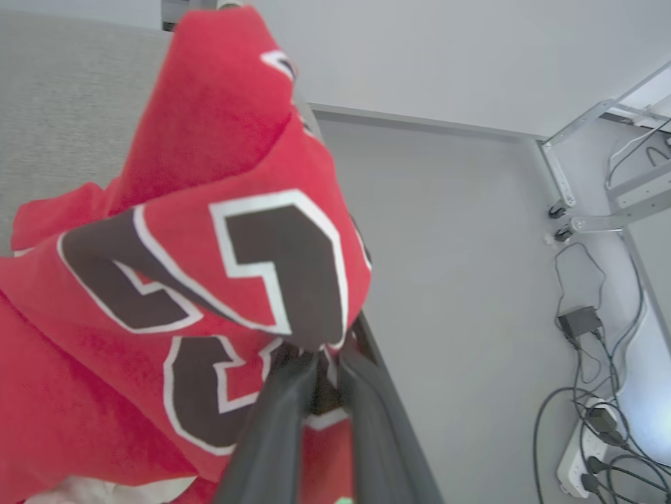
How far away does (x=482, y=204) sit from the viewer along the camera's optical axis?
1.389m

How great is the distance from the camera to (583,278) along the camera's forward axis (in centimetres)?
175.1

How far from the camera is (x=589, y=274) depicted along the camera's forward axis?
5.817 feet

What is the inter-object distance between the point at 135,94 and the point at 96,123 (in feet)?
0.154

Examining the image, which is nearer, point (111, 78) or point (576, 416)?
point (111, 78)

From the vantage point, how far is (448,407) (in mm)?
1080

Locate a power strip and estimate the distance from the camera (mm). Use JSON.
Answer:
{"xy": [591, 449], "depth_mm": 1415}

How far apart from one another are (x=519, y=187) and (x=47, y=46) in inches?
63.16

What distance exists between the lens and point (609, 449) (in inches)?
57.35

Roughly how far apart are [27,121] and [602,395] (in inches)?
80.89

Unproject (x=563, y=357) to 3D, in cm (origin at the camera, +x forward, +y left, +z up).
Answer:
(151.0, -98.2, -45.4)

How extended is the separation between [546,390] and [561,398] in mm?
97

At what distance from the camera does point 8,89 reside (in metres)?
0.231

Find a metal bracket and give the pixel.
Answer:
[628,209]

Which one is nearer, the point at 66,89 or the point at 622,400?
the point at 66,89

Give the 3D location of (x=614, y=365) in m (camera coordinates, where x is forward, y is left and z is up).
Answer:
(1.648, -1.314, -0.537)

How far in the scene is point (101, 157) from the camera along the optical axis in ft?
0.784

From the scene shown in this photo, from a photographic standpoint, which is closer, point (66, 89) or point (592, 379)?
point (66, 89)

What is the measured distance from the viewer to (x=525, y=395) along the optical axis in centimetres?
136.7
